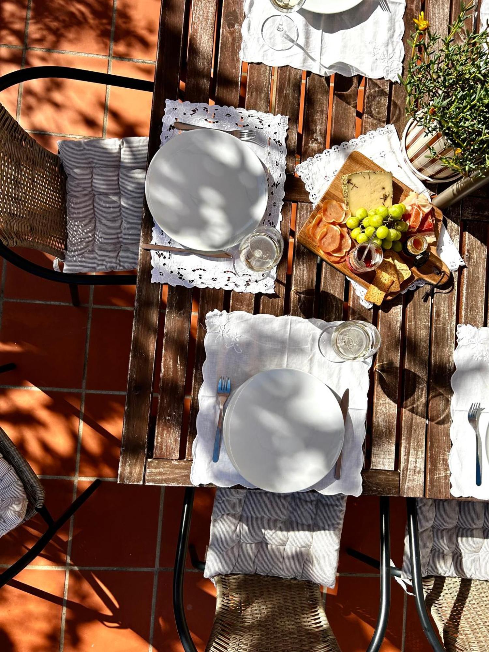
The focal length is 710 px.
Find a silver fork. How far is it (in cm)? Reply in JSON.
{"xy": [478, 439], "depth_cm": 164.9}
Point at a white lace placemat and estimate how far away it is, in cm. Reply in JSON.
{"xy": [271, 217], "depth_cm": 164.3}
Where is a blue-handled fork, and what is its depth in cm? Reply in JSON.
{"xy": [222, 400], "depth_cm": 160.1}
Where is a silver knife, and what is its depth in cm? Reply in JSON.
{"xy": [345, 415], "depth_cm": 163.1}
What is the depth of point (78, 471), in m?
2.322
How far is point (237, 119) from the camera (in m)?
1.649
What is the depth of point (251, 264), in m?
1.604
